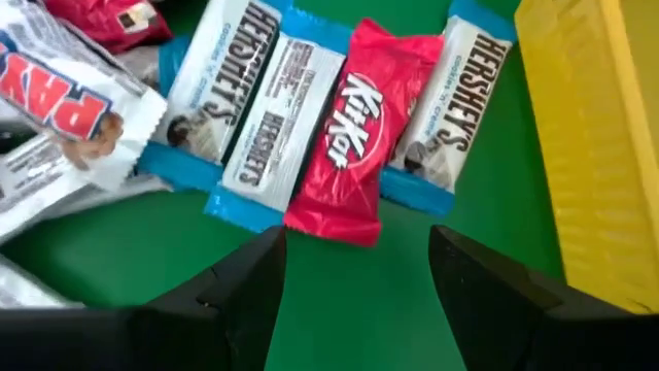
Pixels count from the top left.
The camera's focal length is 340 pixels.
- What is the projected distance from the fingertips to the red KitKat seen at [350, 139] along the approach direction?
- The along-axis distance from the fingertips to the red KitKat seen at [350, 139] works out to 32 mm.
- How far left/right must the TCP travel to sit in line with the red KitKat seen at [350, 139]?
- The sideways correction needed to align the end effector with the red KitKat seen at [350, 139] is 2 mm left.
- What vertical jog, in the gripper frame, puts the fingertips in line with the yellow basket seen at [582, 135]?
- The up/down move of the end effector in its own frame that lines it up with the yellow basket seen at [582, 135] is 32 mm up.
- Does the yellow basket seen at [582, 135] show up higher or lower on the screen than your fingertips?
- The yellow basket seen at [582, 135] is higher in the picture.
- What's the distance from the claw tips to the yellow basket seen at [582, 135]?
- The Euclidean distance from the gripper fingertips to the yellow basket seen at [582, 135] is 84 mm.
